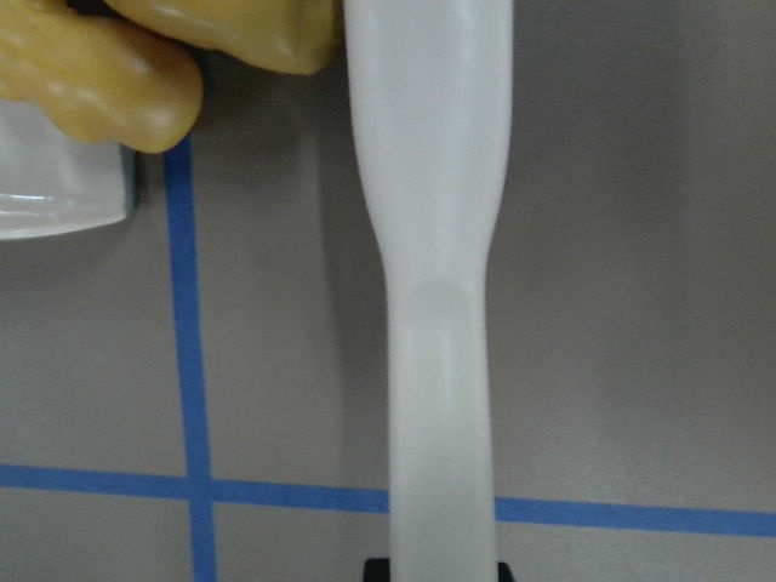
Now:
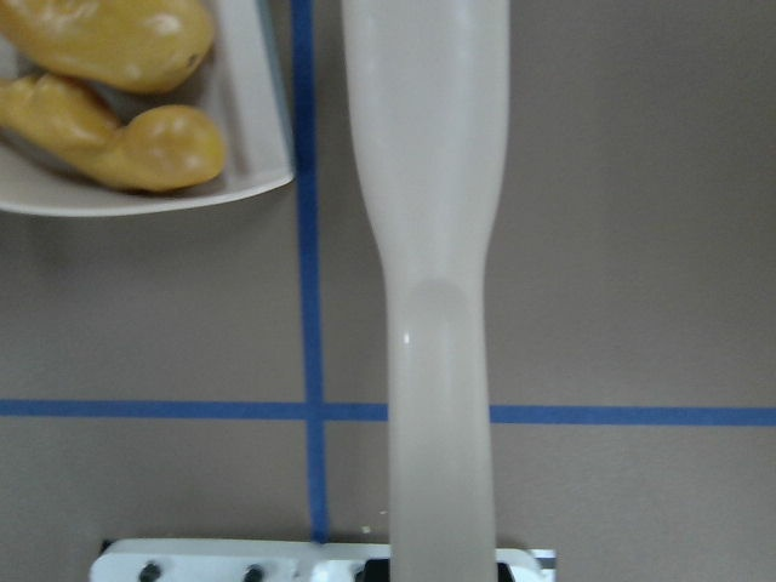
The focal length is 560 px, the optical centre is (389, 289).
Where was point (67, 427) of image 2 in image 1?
out of view
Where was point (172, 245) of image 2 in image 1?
out of view
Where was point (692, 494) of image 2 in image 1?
out of view
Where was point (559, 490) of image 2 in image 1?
out of view
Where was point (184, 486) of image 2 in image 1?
out of view
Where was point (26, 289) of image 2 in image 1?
out of view
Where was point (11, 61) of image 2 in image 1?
out of view
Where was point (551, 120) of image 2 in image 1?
hidden
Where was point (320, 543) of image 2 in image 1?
out of view
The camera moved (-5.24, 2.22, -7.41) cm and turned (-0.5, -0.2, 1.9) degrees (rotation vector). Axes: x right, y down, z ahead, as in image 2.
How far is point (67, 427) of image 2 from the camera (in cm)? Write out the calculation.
Same point in image 1: out of view, so can't triangulate
Depth by eye ≈ 31.9 cm
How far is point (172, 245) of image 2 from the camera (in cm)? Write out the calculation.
Same point in image 1: out of view, so can't triangulate
Depth by eye ≈ 28.8 cm
